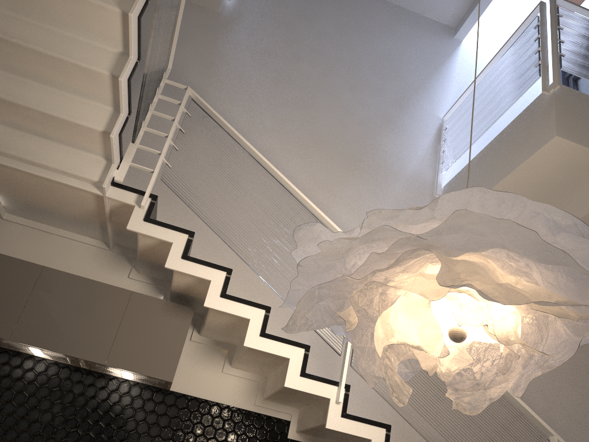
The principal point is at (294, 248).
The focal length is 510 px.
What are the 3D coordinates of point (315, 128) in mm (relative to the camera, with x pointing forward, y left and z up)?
(5005, -206, 1188)

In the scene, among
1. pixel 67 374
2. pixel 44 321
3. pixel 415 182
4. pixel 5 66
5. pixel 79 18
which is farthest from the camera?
pixel 415 182

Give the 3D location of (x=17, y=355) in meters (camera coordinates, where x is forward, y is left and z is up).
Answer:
(3.48, 1.89, -0.73)

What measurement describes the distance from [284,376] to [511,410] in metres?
1.48

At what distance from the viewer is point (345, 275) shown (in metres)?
1.57

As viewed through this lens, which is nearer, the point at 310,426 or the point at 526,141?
the point at 310,426

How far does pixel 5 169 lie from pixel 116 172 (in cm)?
72

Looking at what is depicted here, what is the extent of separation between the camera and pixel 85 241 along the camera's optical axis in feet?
12.9

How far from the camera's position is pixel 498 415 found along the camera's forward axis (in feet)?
10.7

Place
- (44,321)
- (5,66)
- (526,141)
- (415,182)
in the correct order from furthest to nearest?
(415,182) → (526,141) → (44,321) → (5,66)

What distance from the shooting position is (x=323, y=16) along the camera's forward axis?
5.67 m

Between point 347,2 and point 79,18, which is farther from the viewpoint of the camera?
point 347,2

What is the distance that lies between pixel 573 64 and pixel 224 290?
3.09 meters

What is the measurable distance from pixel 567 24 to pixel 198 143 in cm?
304

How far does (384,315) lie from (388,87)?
4.43 meters

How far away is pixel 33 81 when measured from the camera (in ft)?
9.69

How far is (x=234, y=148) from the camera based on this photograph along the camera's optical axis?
3.51m

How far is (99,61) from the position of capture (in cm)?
279

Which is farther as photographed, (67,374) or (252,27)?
(252,27)

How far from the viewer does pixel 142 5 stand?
267cm

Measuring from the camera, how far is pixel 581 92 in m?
3.78

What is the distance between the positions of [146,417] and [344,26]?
453 centimetres

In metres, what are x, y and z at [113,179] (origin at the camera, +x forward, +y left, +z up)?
(3.20, 1.14, 0.44)
